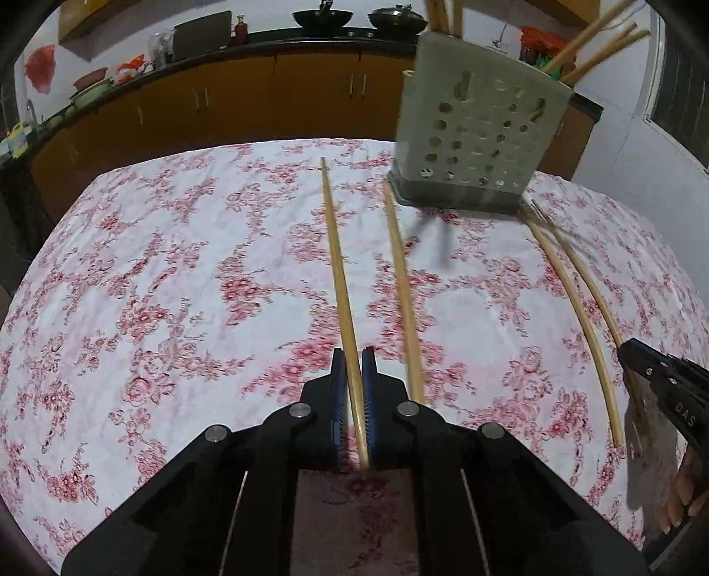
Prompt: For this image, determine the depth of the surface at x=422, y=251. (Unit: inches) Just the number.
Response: 7.2

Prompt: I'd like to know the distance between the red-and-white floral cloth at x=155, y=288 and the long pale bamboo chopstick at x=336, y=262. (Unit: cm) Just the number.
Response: 12.4

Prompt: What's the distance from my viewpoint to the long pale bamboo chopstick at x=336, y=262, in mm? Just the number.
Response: 171

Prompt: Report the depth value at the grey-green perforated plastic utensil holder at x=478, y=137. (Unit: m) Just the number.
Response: 0.168

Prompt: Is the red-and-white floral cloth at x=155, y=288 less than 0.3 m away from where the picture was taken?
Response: Yes.

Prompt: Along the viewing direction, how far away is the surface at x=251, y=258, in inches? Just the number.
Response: 6.6

